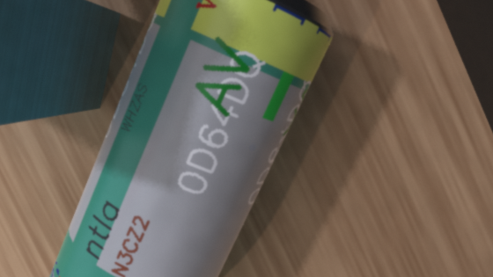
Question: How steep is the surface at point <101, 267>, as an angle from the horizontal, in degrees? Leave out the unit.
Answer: 14

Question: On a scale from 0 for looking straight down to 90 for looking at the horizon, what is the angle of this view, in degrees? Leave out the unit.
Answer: 7

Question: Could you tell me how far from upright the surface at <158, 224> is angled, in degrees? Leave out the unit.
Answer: 84

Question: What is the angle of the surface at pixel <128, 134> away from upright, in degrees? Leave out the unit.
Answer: 54

